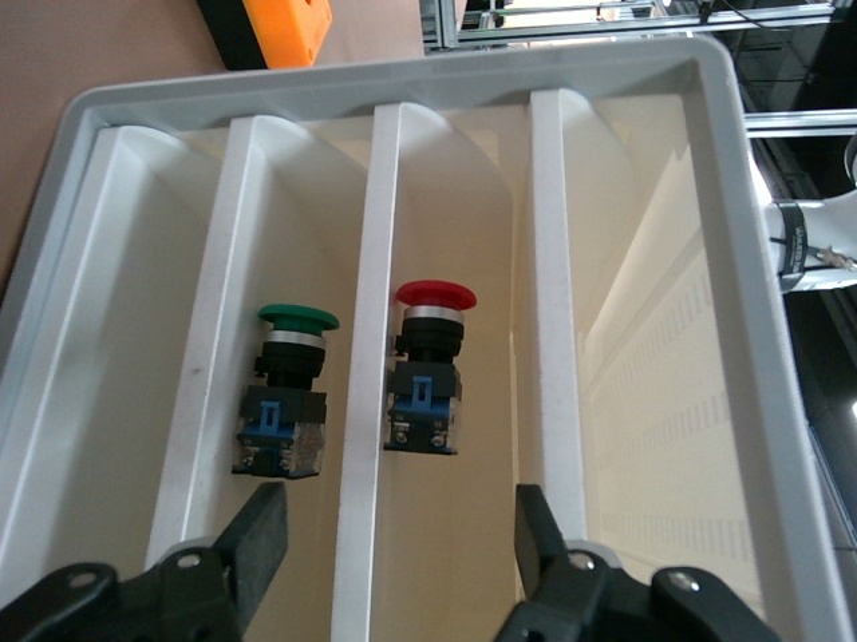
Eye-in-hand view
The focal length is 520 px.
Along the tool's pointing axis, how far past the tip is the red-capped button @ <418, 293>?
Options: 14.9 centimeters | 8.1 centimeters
8.1 centimeters
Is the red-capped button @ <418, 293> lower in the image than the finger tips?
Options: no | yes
no
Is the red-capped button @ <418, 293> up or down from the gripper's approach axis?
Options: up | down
up
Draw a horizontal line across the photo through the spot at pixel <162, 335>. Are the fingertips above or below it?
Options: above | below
below
